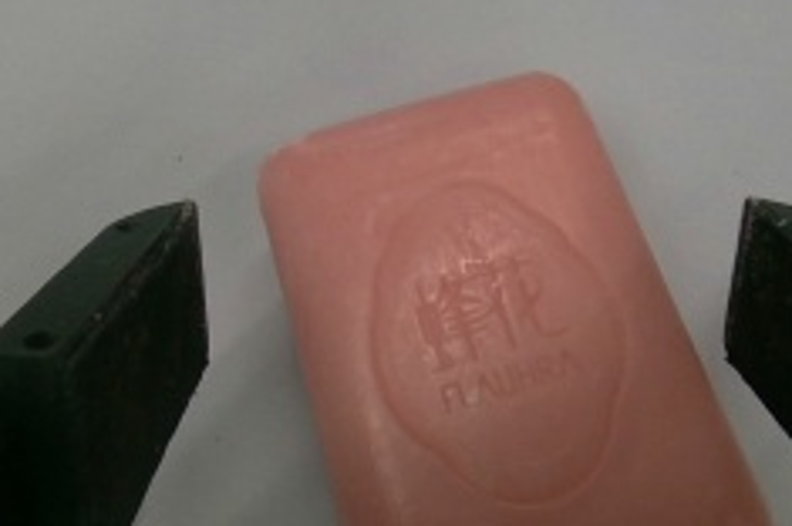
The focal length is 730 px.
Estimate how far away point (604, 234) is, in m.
0.10
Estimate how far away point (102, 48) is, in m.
0.15
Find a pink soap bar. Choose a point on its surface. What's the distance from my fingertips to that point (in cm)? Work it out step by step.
Where the fingertips would meet: pixel (453, 251), depth ≈ 11.4 cm
Pink soap bar: pixel (540, 480), depth ≈ 9.1 cm
Forward = object depth - fingertip depth = 9.1 - 11.4 = -2.3 cm
Right of the fingertips ≈ 0.9 cm
Down from the fingertips ≈ 2.7 cm
Straight-line distance = sqrt(forward^2 + right^2 + down^2) = sqrt((-2.3)^2 + 0.9^2 + 2.7^2) = 3.7 cm
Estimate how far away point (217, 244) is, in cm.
13.4
